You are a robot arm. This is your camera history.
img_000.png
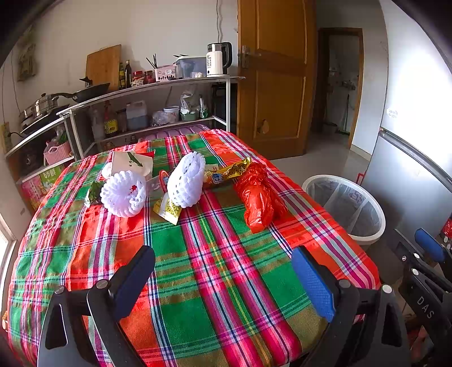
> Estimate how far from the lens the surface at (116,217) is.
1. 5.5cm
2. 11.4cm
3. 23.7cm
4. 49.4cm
3
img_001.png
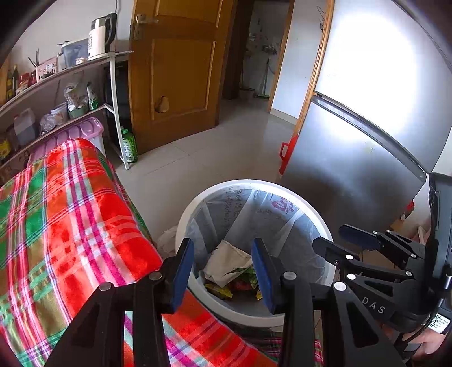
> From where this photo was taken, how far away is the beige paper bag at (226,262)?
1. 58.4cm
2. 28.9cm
2
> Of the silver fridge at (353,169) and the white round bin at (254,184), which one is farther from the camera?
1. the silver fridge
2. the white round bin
1
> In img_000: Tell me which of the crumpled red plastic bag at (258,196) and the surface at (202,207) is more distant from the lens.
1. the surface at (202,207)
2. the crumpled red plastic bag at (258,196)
1
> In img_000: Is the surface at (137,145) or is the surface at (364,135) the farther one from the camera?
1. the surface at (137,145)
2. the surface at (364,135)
2
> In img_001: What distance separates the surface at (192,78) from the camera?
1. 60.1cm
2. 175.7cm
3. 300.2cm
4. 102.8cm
4
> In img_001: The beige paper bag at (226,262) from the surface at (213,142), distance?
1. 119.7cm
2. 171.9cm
1
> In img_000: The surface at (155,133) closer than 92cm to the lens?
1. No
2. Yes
1
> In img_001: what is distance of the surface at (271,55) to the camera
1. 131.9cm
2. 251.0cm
2
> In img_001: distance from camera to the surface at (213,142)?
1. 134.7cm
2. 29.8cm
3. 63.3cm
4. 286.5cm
1
